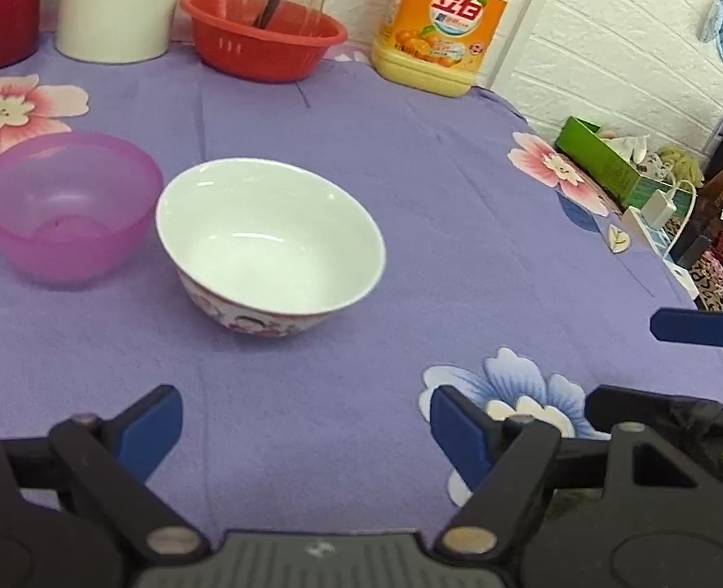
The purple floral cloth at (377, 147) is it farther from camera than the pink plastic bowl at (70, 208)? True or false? true
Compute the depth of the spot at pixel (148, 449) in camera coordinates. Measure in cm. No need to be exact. 11 centimeters
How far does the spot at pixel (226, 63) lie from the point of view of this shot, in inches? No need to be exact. 18 inches
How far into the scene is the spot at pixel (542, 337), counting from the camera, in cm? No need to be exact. 34 centimeters
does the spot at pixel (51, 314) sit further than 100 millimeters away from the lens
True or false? true
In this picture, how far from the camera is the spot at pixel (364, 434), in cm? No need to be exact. 23 centimeters
